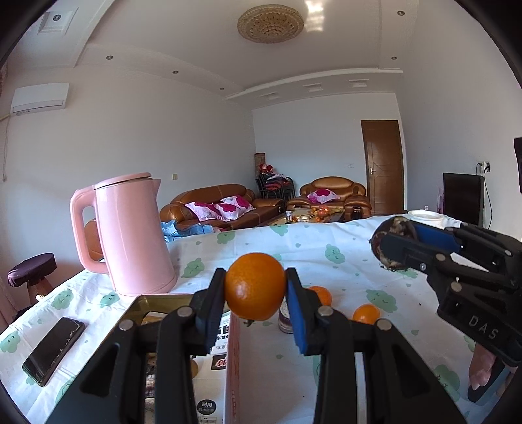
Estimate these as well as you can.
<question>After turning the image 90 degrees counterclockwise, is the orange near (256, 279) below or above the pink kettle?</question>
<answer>above</answer>
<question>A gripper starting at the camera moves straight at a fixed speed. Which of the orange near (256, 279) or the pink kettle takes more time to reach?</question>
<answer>the pink kettle</answer>
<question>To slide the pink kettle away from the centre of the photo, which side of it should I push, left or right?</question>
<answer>right</answer>
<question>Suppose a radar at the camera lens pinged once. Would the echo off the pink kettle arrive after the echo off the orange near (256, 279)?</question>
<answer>yes</answer>
